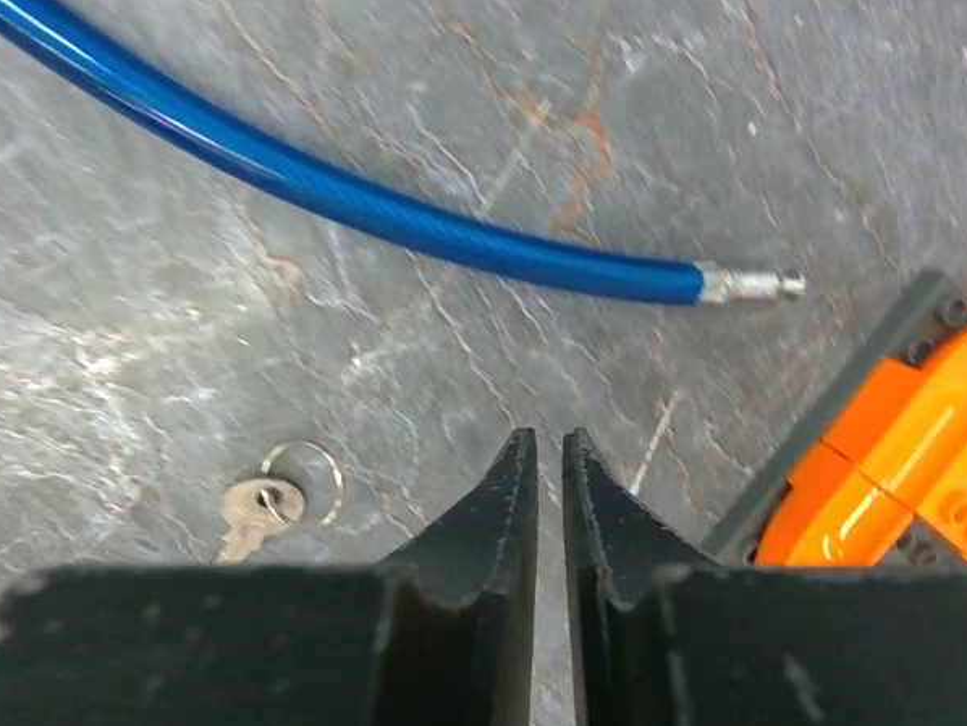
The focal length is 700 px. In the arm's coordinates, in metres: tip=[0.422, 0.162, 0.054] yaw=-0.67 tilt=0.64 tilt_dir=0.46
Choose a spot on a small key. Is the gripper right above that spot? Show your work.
Small key: at (262, 503)
Where the gripper would land: (502, 375)
Offset right in the image ~ -0.064 m
Offset up in the image ~ -0.027 m
Image right, in the arm's axes = (cos(yaw), sin(yaw)) = (cos(-0.67), sin(-0.67)) = (0.784, -0.621)
Image up, in the arm's axes = (-sin(yaw), cos(yaw)) = (0.621, 0.784)
Move = offset right * image right + offset up * image up = -0.064 * (0.784, -0.621) + (-0.027) * (0.621, 0.784) = (-0.067, 0.019) m
Goal = tip + move = (0.422, 0.162) + (-0.067, 0.019) = (0.355, 0.181) m
Length of the move = sqrt((-0.067)**2 + 0.019**2) = 0.070 m
Lined up (within 0.02 m)? 0.070 >= 0.02, so no
